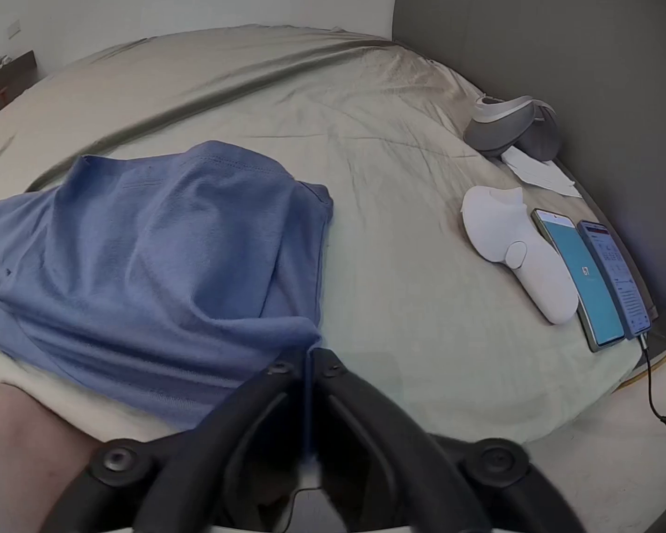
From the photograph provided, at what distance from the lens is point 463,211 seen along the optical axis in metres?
0.194

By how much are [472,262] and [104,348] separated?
24.5 cm

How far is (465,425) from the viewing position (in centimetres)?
12.0

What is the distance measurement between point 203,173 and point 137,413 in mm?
144

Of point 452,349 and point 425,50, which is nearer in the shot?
point 452,349

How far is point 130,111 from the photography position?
0.877 ft

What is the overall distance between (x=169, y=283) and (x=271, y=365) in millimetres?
64

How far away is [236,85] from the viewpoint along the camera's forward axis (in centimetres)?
31.3

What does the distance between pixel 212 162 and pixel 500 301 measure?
8.52 inches

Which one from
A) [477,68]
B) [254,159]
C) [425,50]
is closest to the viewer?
[254,159]

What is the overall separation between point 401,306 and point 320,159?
0.486 feet

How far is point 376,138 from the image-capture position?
0.257m

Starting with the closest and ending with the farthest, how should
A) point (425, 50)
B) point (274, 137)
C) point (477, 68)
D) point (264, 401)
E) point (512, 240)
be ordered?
point (264, 401), point (512, 240), point (274, 137), point (477, 68), point (425, 50)

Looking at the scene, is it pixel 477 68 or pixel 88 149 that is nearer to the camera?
pixel 88 149

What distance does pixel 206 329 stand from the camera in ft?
0.357

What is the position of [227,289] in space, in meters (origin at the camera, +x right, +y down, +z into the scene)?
(-0.052, 0.012, 0.125)

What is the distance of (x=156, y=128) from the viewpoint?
0.787 feet

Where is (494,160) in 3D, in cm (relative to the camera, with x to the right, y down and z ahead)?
(20.7, -12.6, 27.7)

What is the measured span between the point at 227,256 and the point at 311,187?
9.2 centimetres

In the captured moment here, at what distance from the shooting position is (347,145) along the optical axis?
0.802ft

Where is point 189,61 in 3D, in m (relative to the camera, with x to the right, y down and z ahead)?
(-0.331, -0.475, 0.430)

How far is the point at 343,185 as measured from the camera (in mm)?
211

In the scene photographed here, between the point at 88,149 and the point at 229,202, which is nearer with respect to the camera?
the point at 229,202
